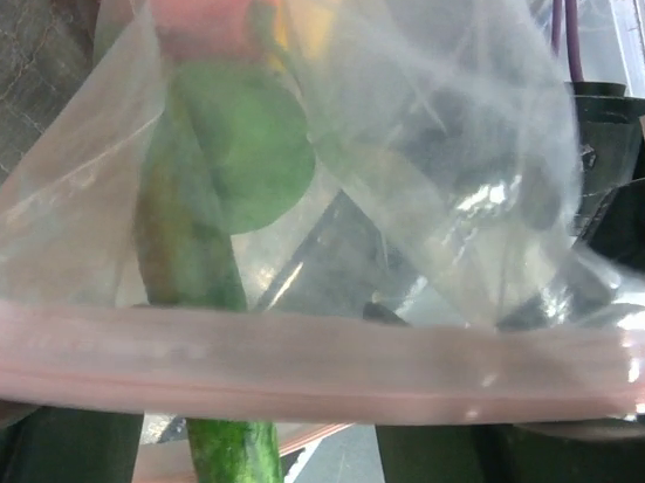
In this photo, of the point at (x=8, y=76) and the point at (x=597, y=354), the one closer to the camera is the point at (x=597, y=354).
Comparing how far the point at (x=604, y=85) and the point at (x=585, y=401) are from the camera, the nearer is the point at (x=585, y=401).
The actual distance between the point at (x=8, y=76) and the point at (x=597, y=354) is close to 9.5 in.
Seen from the camera, the point at (x=90, y=11) lies at a depth of 9.0 in.
